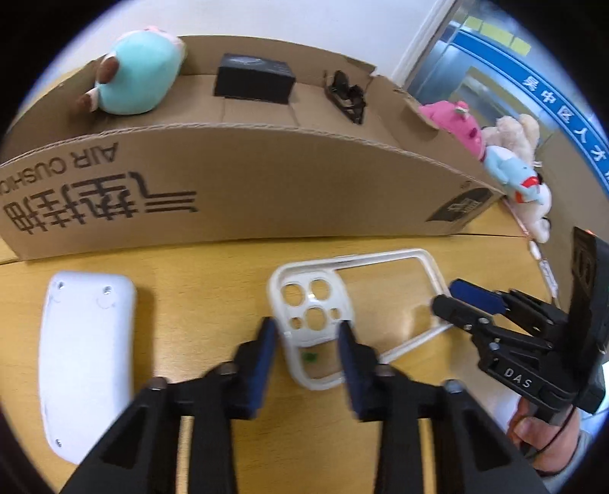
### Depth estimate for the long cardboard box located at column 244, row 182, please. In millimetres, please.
98

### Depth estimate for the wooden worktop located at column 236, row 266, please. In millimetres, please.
138

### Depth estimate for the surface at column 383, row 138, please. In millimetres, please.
293

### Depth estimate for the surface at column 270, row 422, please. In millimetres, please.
101

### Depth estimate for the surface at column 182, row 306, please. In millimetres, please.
116

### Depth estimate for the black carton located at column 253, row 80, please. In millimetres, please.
217

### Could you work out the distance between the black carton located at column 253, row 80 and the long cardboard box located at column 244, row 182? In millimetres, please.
226

